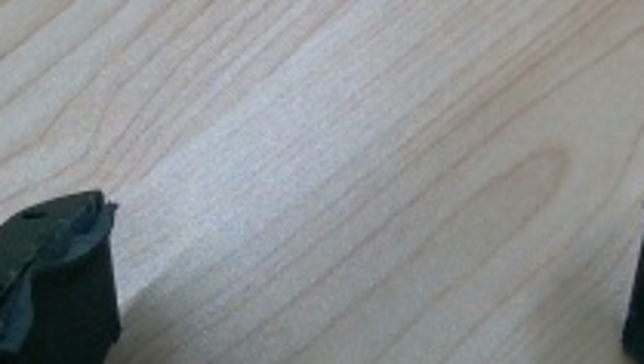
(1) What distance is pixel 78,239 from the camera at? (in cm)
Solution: I'd estimate 8.2 cm.
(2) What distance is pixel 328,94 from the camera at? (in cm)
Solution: I'd estimate 12.1 cm.
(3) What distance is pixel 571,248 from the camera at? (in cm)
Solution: I'd estimate 10.6 cm.
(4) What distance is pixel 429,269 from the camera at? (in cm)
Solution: I'd estimate 10.4 cm.
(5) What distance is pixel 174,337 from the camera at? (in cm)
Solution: I'd estimate 9.9 cm.
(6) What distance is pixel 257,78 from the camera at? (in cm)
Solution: I'd estimate 12.3 cm.
